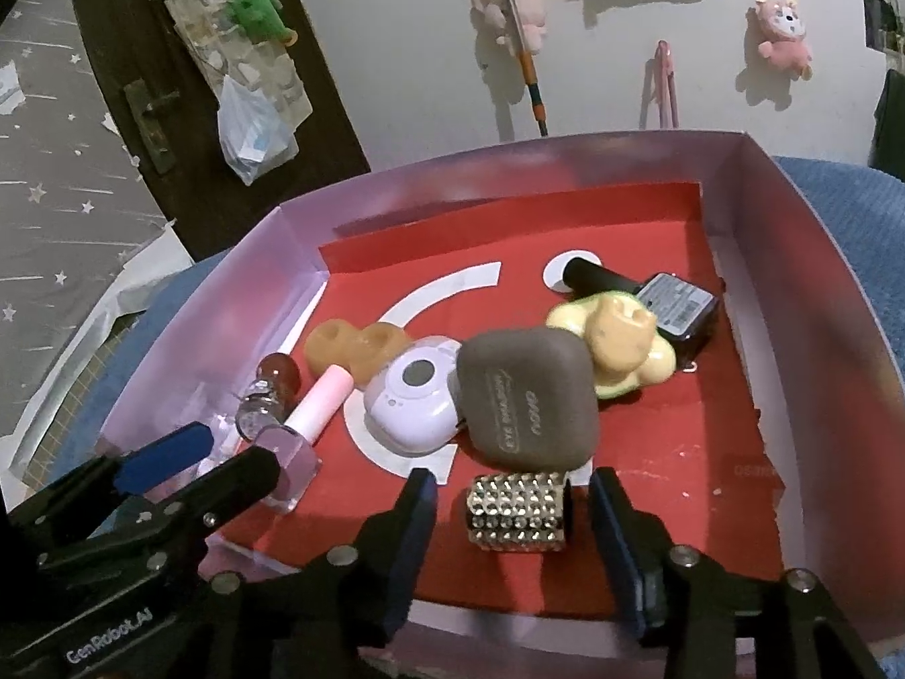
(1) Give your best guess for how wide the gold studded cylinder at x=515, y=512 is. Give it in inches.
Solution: 1.3 inches.
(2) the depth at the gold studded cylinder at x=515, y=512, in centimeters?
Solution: 12.3 centimeters.
